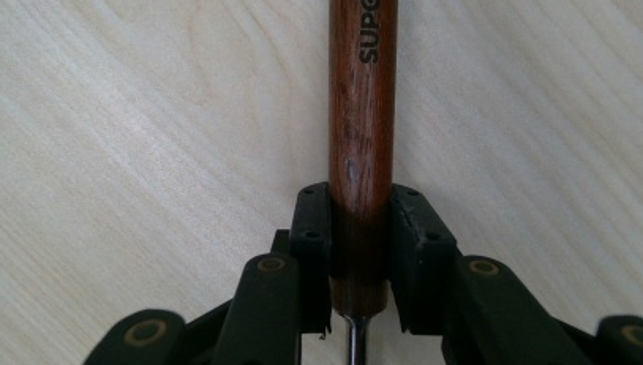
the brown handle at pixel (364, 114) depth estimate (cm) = 7.6
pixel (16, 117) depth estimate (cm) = 10.6
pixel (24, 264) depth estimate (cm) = 11.3
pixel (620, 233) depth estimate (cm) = 11.3
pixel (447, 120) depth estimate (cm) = 10.7
